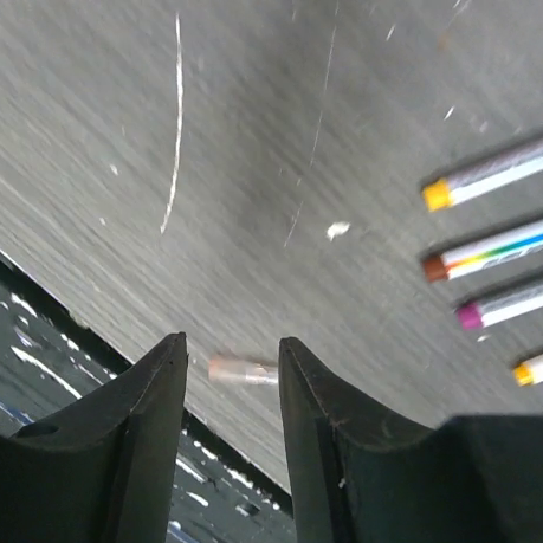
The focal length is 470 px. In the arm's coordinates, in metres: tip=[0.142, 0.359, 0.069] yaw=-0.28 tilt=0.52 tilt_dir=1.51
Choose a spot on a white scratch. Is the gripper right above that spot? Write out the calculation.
White scratch: pixel (180, 83)
Going straight down, the gripper lands at: (249, 284)
Error right in the picture ≈ -0.026 m
Error up in the picture ≈ 0.080 m
Picture right, in the arm's axes = (cos(yaw), sin(yaw)) = (cos(-0.28), sin(-0.28)) = (0.961, -0.276)
Picture up, in the arm's axes = (-sin(yaw), cos(yaw)) = (0.276, 0.961)
Move = error right × picture right + error up × picture up = -0.026 × (0.961, -0.276) + 0.080 × (0.276, 0.961) = (-0.003, 0.084) m
Goal = tip + move = (0.142, 0.359) + (-0.003, 0.084) = (0.139, 0.443) m
Length of the move = √((-0.003)² + 0.084²) = 0.084 m
Lined up (within 0.02 m)? 0.084 ≥ 0.02, so no
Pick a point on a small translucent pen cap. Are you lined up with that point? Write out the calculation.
Small translucent pen cap: pixel (233, 372)
Going straight down, the gripper lands at: (249, 284)
Error right in the picture ≈ -0.009 m
Error up in the picture ≈ -0.046 m
Picture right, in the arm's axes = (cos(yaw), sin(yaw)) = (cos(-0.28), sin(-0.28)) = (0.961, -0.276)
Picture up, in the arm's axes = (-sin(yaw), cos(yaw)) = (0.276, 0.961)
Move = error right × picture right + error up × picture up = -0.009 × (0.961, -0.276) + (-0.046) × (0.276, 0.961) = (-0.021, -0.042) m
Goal = tip + move = (0.142, 0.359) + (-0.021, -0.042) = (0.121, 0.317) m
Length of the move = √((-0.021)² + (-0.042)²) = 0.047 m
Lined up (within 0.02 m)? 0.047 ≥ 0.02, so no
